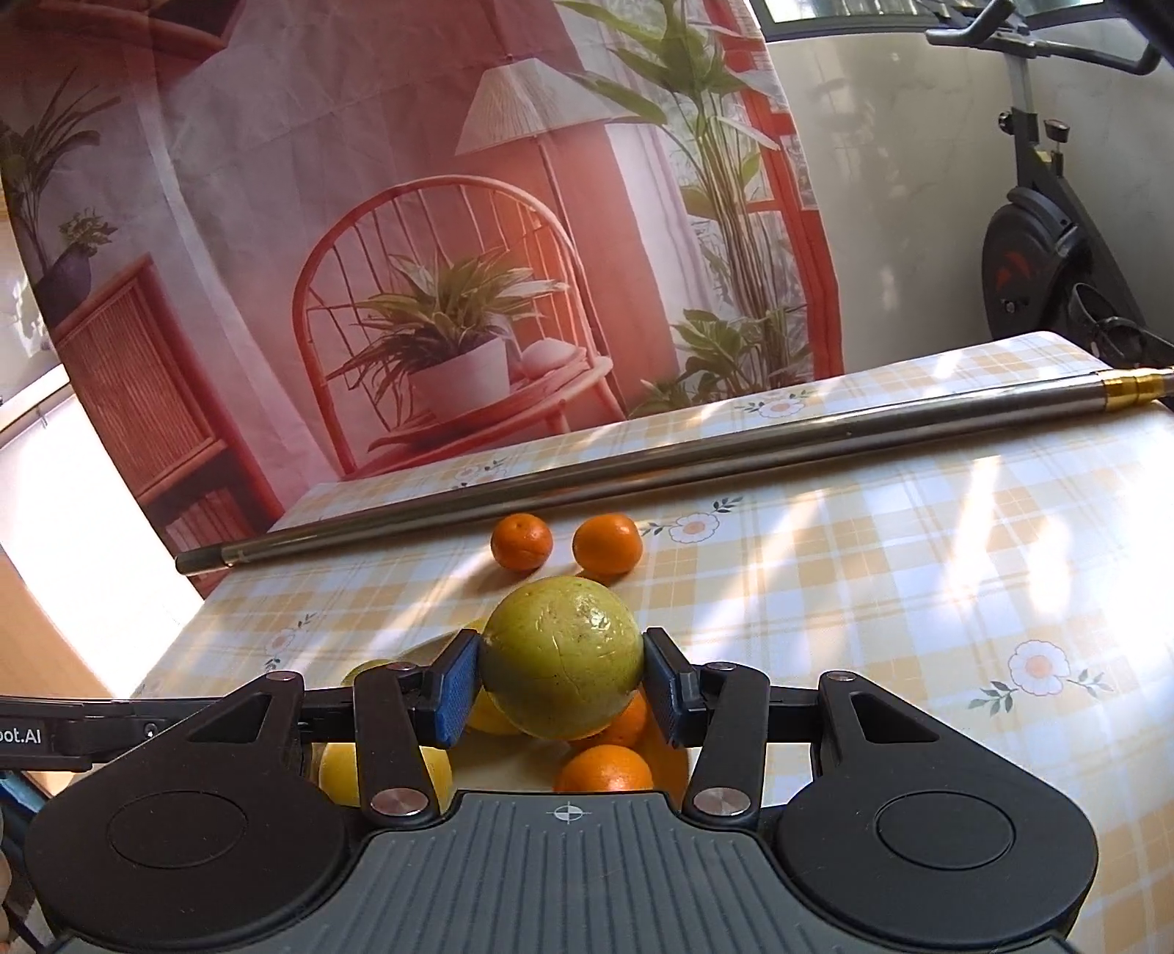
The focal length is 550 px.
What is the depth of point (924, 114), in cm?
84.1
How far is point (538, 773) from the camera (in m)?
0.21
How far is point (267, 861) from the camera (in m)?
0.04
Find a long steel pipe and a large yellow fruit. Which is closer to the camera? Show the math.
Long steel pipe: at (952, 415), depth ≈ 28.8 cm
Large yellow fruit: at (560, 660), depth ≈ 12.3 cm
Comparison: 12.3 < 28.8
Closer: large yellow fruit
